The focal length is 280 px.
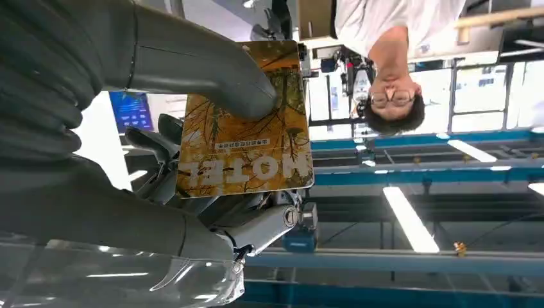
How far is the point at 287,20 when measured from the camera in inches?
73.07

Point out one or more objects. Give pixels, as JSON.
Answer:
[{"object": "card", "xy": [247, 128]}]
